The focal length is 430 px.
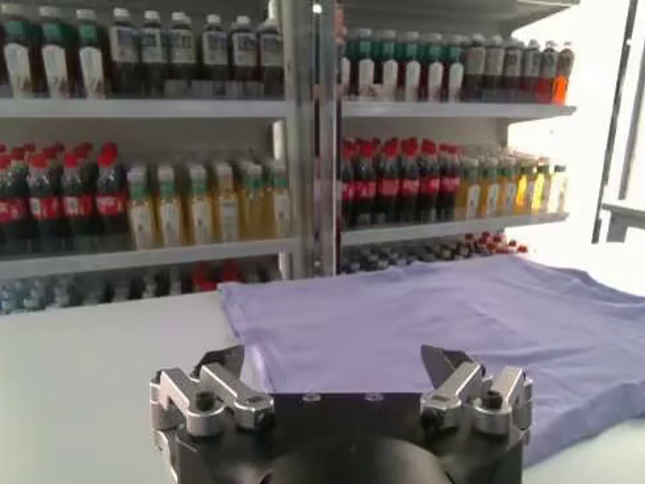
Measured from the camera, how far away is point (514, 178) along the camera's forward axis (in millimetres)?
1424

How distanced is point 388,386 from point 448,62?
1161mm

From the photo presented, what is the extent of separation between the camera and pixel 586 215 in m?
1.589

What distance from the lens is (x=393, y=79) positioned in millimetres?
1243

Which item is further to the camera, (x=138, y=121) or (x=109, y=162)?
(x=138, y=121)

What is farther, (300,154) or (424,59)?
(424,59)

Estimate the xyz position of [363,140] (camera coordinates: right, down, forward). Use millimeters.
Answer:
(132, -332, 1432)

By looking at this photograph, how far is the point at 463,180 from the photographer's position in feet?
4.535

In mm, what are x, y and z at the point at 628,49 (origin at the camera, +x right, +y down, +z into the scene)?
(922, -579, 1338)

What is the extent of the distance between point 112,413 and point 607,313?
60.0 centimetres

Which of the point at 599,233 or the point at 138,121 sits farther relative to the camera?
the point at 599,233

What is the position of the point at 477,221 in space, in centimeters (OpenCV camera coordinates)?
(49.0, -6.4, 138.9)

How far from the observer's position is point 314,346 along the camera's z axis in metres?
0.480

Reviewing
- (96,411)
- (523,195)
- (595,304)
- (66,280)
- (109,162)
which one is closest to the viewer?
(96,411)

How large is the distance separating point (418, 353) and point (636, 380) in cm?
20.5

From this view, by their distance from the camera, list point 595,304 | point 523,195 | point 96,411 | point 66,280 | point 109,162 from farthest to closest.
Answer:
point 523,195
point 66,280
point 109,162
point 595,304
point 96,411

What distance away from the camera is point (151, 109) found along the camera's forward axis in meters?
1.006

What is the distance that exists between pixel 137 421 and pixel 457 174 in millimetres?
1200

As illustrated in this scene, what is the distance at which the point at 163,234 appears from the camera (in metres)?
1.089

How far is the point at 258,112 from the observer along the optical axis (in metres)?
1.095

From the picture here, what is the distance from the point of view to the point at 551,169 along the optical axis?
1.469m

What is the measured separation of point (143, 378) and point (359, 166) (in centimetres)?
94.4

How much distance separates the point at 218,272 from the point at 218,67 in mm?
555
